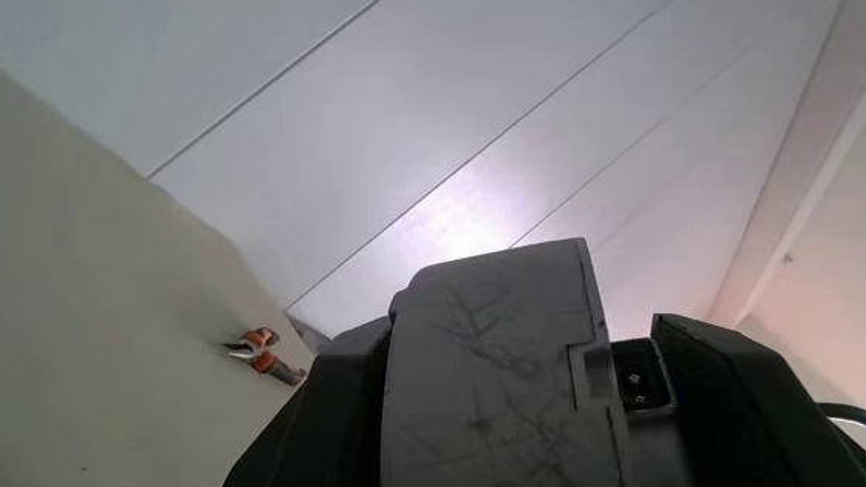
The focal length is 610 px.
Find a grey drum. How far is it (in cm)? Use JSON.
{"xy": [501, 452], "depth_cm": 7.0}
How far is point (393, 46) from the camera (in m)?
0.791
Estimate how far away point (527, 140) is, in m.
1.003
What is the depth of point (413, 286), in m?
0.096
